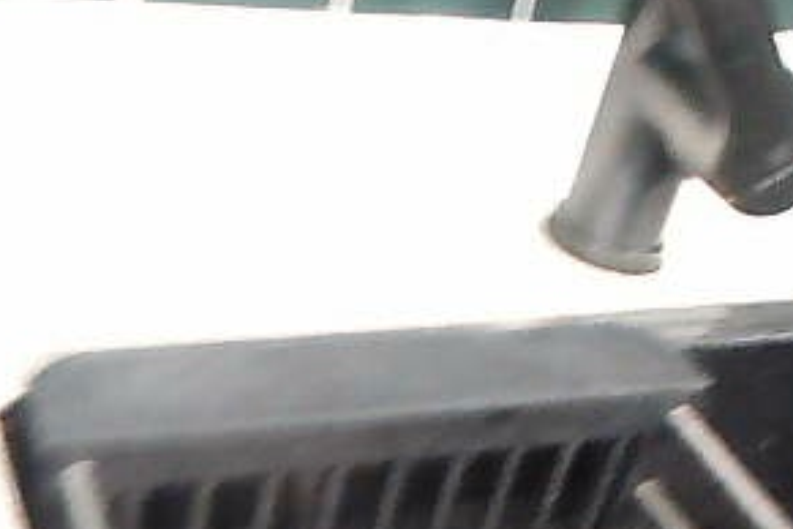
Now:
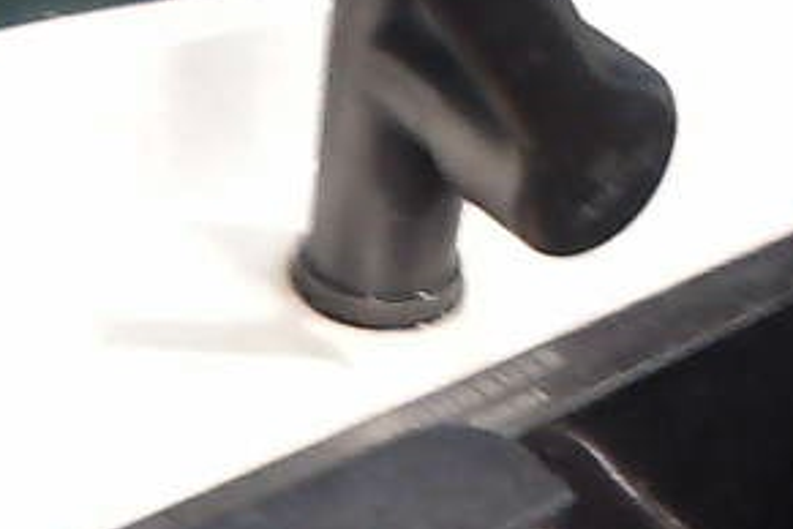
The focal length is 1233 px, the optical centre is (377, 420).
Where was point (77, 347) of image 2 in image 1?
[391, 229]
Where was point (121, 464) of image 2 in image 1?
[408, 296]
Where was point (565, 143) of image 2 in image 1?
[757, 129]
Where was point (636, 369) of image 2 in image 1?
[778, 336]
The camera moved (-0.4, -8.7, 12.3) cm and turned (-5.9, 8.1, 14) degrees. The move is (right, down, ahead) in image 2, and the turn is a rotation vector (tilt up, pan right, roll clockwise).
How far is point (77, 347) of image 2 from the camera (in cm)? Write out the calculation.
Same point in image 1: (391, 229)
Lens distortion: small
With the camera's turn undone = (391, 229) rotated by (5.9, -8.1, -14) degrees = (152, 119)
Shift in y = 119 - 347 = -228 px
Pixels from centre = 119 - 420 = -301 px
Depth = (focal length × move down - pixels from centre × move ahead) / shift = (1233 × (-8.7) - (-301) × 12.3) / (-228) = (-10727.1 - (-3702.3)) / (-228) = -7024.8 / (-228) = 30.8 cm
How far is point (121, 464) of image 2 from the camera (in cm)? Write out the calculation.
Same point in image 1: (408, 296)
Lens distortion: small
With the camera's turn undone = (408, 296) rotated by (5.9, -8.1, -14) degrees = (186, 183)
Shift in y = 183 - 464 = -281 px
Pixels from centre = 183 - 420 = -237 px
Depth = (focal length × move down - pixels from centre × move ahead) / shift = (1233 × (-8.7) - (-237) × 12.3) / (-281) = (-10727.1 - (-2915.1)) / (-281) = -7812 / (-281) = 27.8 cm
